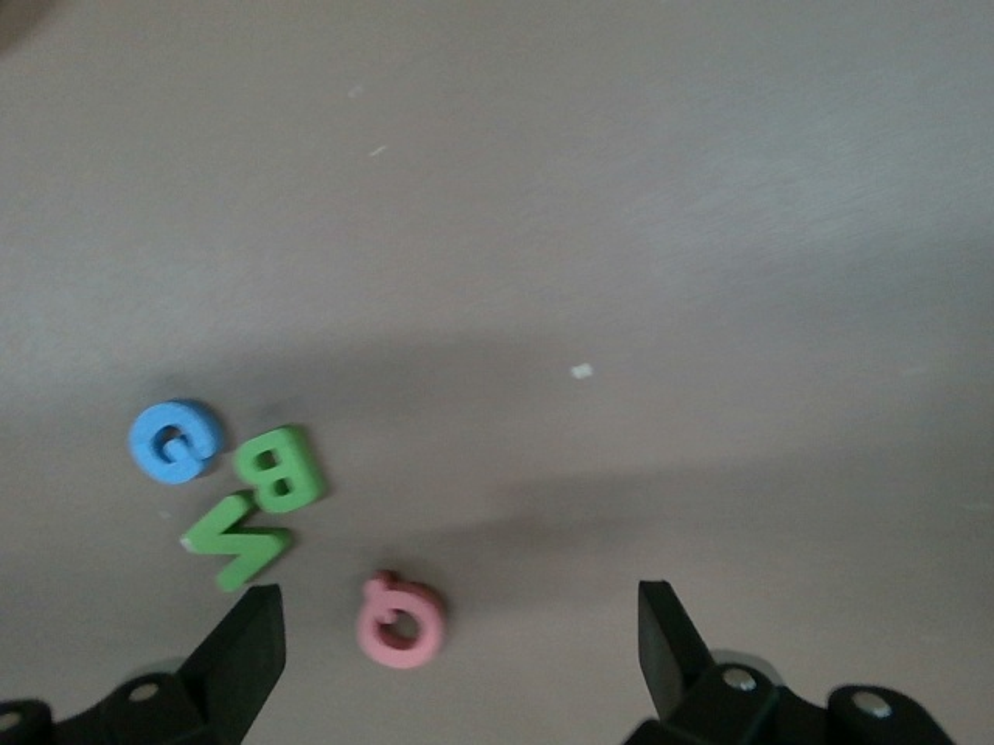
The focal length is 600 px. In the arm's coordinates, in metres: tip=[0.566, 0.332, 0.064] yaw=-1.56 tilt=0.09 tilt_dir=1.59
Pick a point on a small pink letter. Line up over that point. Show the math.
Small pink letter: at (392, 596)
Spot straight below the gripper: (485, 510)
Offset right in the picture ≈ -0.036 m
Offset up in the picture ≈ -0.032 m
Picture right, in the arm's axes = (cos(yaw), sin(yaw)) = (cos(-1.56), sin(-1.56)) = (0.011, -1.000)
Picture up, in the arm's axes = (-sin(yaw), cos(yaw)) = (1.000, 0.011)
Move = offset right * picture right + offset up * picture up = -0.036 * (0.011, -1.000) + (-0.032) * (1.000, 0.011) = (-0.032, 0.036) m
Target = tip + move = (0.566, 0.332) + (-0.032, 0.036) = (0.534, 0.368) m
Distance to move = sqrt((-0.032)^2 + 0.036^2) = 0.048 m
Lined up before moving (within 0.02 m)? 0.048 >= 0.02, so no
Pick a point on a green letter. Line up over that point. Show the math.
Green letter: at (274, 461)
Spot straight below the gripper: (485, 510)
Offset right in the picture ≈ -0.082 m
Offset up in the picture ≈ 0.020 m
Picture right, in the arm's axes = (cos(yaw), sin(yaw)) = (cos(-1.56), sin(-1.56)) = (0.011, -1.000)
Picture up, in the arm's axes = (-sin(yaw), cos(yaw)) = (1.000, 0.011)
Move = offset right * picture right + offset up * picture up = -0.082 * (0.011, -1.000) + 0.020 * (1.000, 0.011) = (0.019, 0.082) m
Target = tip + move = (0.566, 0.332) + (0.019, 0.082) = (0.585, 0.414) m
Distance to move = sqrt(0.019^2 + 0.082^2) = 0.084 m
Lined up before moving (within 0.02 m)? 0.084 >= 0.02, so no
